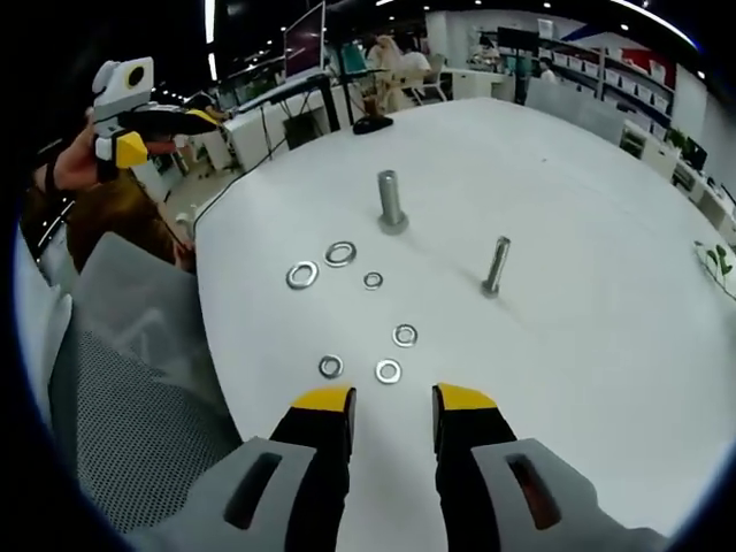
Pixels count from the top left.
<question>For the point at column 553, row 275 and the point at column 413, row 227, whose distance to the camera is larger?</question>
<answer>The point at column 413, row 227.</answer>
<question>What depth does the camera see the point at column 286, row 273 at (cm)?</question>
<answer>Approximately 23.5 cm.</answer>
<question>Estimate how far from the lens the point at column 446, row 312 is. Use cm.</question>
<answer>Approximately 18.3 cm.</answer>
